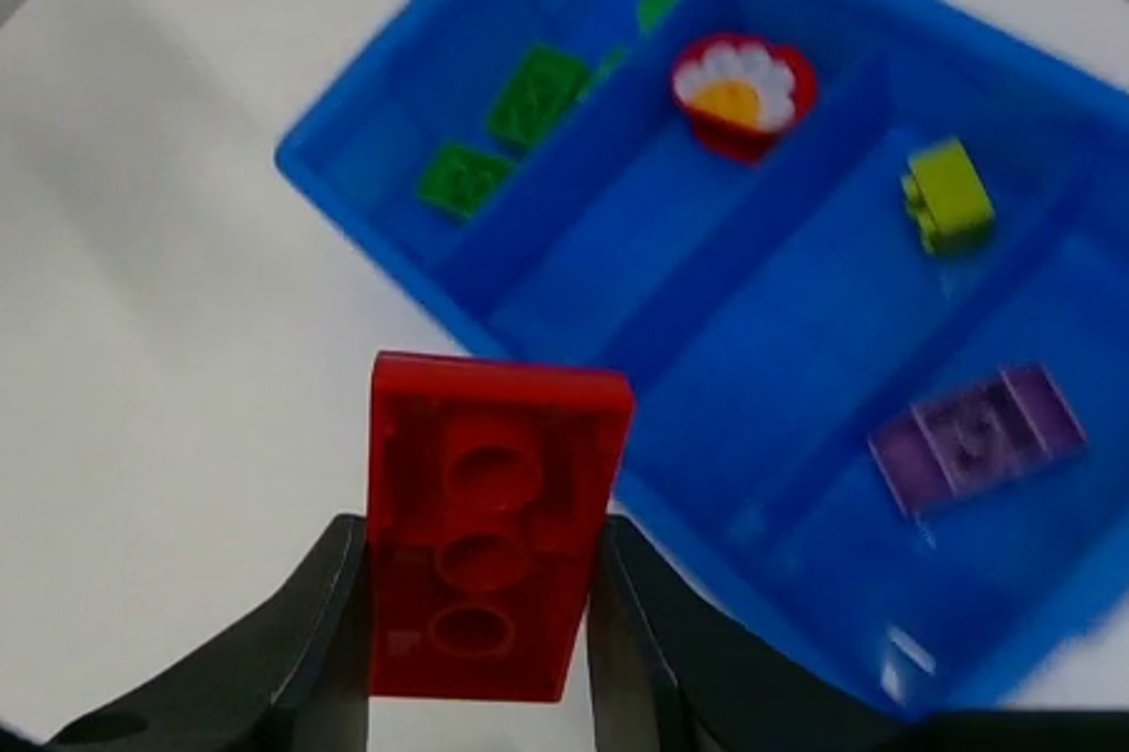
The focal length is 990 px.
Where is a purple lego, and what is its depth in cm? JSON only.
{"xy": [967, 442], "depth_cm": 32.0}
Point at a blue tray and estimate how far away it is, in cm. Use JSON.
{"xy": [776, 317], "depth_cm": 39.9}
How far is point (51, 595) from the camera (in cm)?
50.9
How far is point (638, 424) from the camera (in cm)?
40.7
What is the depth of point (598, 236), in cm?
44.2
